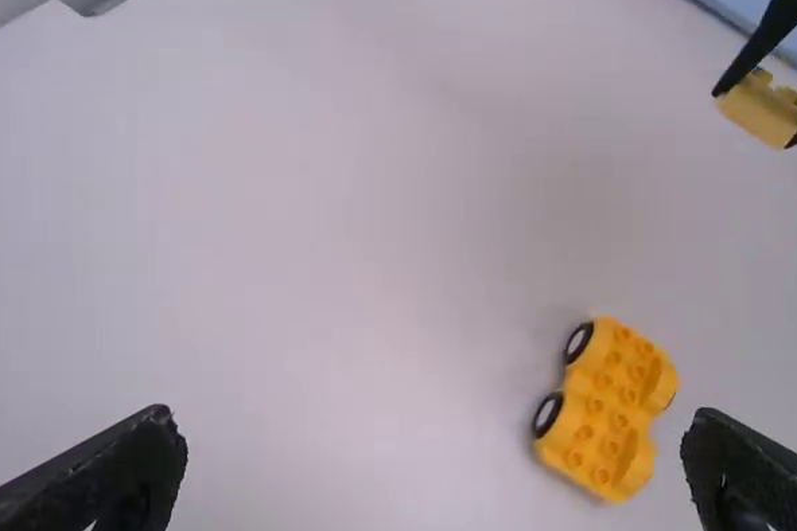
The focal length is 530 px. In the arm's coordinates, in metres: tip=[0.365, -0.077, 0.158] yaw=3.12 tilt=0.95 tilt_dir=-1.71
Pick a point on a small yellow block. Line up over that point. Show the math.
Small yellow block: at (769, 113)
Spot straight below the gripper: (366, 491)
Error right in the picture: about 0.154 m
Error up in the picture: about 0.139 m
Picture right, in the arm's axes = (cos(yaw), sin(yaw)) = (cos(3.12), sin(3.12)) = (-1.000, 0.022)
Picture up, in the arm's axes = (-sin(yaw), cos(yaw)) = (-0.022, -1.000)
Move = error right * picture right + error up * picture up = 0.154 * (-1.000, 0.022) + 0.139 * (-0.022, -1.000) = (-0.157, -0.136) m
Goal = tip + move = (0.365, -0.077) + (-0.157, -0.136) = (0.208, -0.213) m
Distance to move = sqrt((-0.157)^2 + (-0.136)^2) = 0.208 m
Lined up before the move (within 0.02 m)? 0.208 >= 0.02, so no
